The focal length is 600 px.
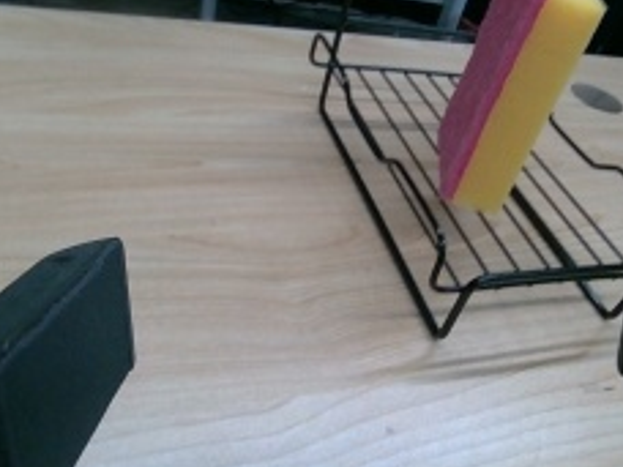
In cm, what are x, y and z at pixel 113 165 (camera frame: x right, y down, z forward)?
(-10.5, -3.6, 31.4)

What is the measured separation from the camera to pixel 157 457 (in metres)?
0.209

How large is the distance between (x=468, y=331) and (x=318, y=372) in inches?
3.22

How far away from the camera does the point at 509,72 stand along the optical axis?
24.7 centimetres

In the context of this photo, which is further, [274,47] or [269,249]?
[274,47]

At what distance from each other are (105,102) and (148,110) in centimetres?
2.6

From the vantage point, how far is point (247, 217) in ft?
1.013

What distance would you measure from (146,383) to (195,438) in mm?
29

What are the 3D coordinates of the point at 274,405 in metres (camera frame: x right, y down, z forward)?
(-0.015, 0.068, 0.234)

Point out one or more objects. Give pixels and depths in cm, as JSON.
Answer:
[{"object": "sponge", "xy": [517, 72], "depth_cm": 24.6}]

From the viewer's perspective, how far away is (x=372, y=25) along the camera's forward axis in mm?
2158

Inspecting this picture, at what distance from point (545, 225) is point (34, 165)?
0.289m

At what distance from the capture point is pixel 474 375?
26.7 cm

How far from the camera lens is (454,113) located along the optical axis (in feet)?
1.001

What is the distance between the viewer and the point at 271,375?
0.244 meters

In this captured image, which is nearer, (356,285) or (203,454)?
(203,454)

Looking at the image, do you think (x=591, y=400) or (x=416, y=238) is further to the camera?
(x=416, y=238)

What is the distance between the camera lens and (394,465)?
0.744ft
